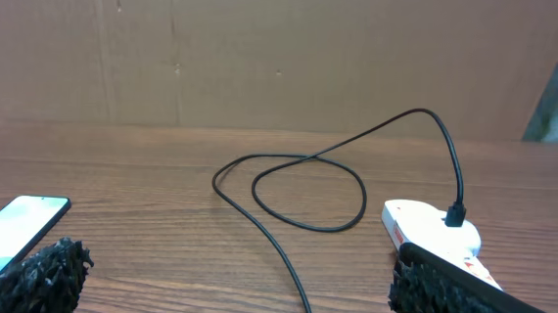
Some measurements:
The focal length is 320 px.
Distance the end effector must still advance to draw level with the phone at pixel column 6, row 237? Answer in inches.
7.7 in.
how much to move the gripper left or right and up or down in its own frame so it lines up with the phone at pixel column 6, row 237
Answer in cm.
Left by 26.0 cm, down by 16.8 cm.
